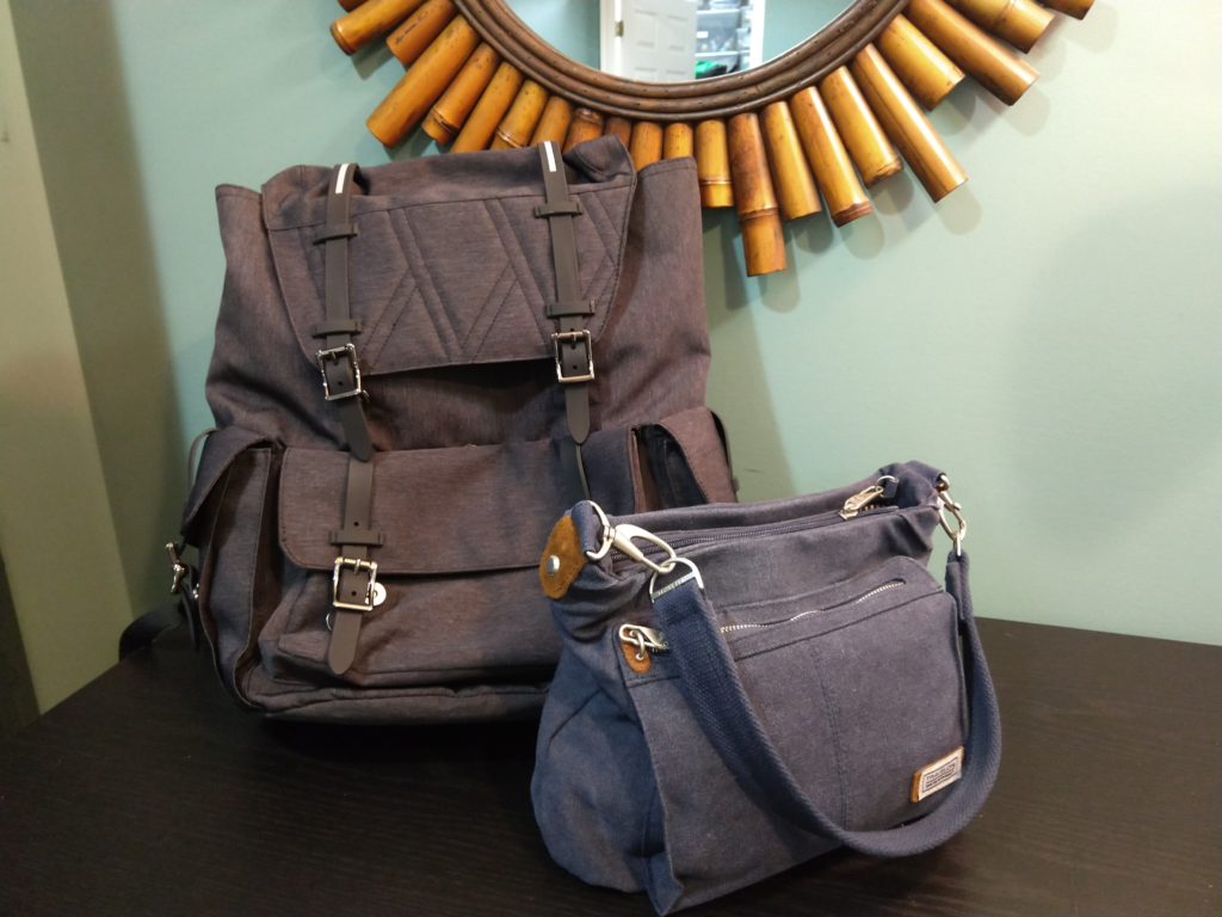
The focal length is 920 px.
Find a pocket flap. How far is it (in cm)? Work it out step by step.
Location: (450, 252)
Opposite edges: (277, 274), (625, 234)
Span in the image = √((625 − 277)² + (274 − 234)²) = 350 px
Real span ≈ 24.6 cm
Depth = focal length × real span ÷ span in the image = 920 × 24.6 ÷ 350 = 64.7 cm
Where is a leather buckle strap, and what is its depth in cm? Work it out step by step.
Location: (568, 309)
Opposite edges: (554, 143), (582, 496)
Span in the image = √((582 − 554)² + (496 − 143)²) = 354 px
Real span ≈ 24.6 cm
Depth = focal length × real span ÷ span in the image = 920 × 24.6 ÷ 354 = 63.9 cm
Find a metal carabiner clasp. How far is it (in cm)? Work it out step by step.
Location: (627, 545)
Opposite edges: (591, 506), (673, 562)
Span in the image = √((673 − 591)² + (562 − 506)²) = 99 px
Real span ≈ 5.3 cm
Depth = focal length × real span ÷ span in the image = 920 × 5.3 ÷ 99 = 49.3 cm
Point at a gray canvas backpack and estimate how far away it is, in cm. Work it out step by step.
Location: (437, 417)
Opposite edges: (255, 706), (612, 139)
Span in the image = √((612 − 255)² + (706 − 139)²) = 670 px
Real span ≈ 46.7 cm
Depth = focal length × real span ÷ span in the image = 920 × 46.7 ÷ 670 = 64.1 cm
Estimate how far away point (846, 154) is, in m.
0.717
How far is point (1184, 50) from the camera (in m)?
0.655
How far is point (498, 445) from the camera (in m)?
0.668
